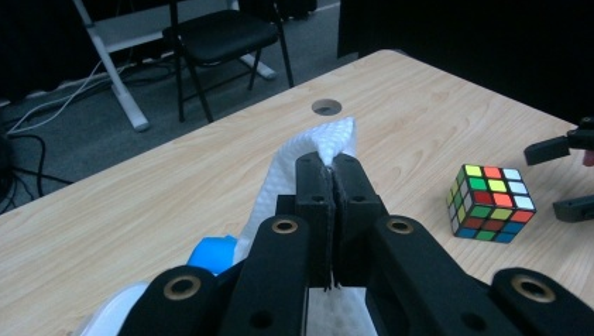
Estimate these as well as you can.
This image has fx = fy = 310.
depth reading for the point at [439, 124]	46.3 centimetres.
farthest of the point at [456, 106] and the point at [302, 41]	The point at [302, 41].
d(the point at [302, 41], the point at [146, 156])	184.0 centimetres.
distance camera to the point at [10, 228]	35.4 centimetres.
